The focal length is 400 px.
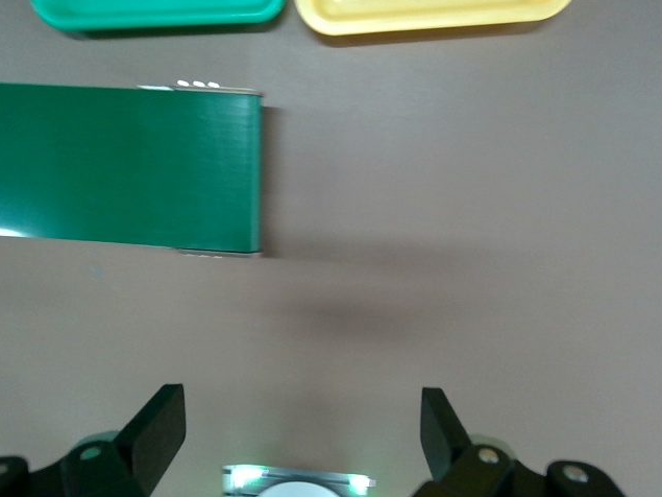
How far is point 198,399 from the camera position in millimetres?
530

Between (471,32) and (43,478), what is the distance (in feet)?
1.52

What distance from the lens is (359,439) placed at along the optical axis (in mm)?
533

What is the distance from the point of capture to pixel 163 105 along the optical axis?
375 mm

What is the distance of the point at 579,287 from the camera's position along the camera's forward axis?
1.528ft

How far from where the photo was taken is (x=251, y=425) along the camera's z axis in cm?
53.6

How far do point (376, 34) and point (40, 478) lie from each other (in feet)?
1.42

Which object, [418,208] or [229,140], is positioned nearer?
[229,140]

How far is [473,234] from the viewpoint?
0.46 meters

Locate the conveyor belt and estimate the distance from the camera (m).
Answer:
(122, 164), 0.390 m

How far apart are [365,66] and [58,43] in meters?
0.33

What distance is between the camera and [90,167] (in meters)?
0.39

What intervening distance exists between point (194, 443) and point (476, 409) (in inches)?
14.99

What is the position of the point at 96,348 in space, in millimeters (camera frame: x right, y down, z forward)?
(-304, 129, 519)

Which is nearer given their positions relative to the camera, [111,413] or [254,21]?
[254,21]

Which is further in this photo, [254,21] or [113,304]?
[113,304]

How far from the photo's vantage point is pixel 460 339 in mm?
490

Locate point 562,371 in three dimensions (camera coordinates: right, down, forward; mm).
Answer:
(286, 152, 493)
